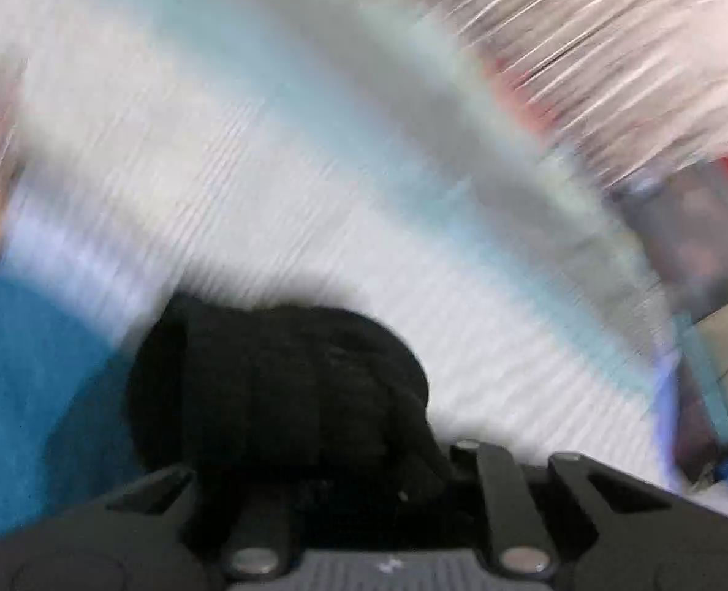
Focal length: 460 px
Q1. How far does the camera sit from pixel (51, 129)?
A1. approx. 23.4 centimetres

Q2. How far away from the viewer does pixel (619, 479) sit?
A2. approx. 7.5 centimetres

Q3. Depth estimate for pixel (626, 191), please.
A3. approx. 134.4 centimetres

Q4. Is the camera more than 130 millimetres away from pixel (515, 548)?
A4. no

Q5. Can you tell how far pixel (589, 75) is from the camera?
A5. approx. 114.2 centimetres

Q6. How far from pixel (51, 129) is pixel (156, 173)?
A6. approx. 8.5 centimetres

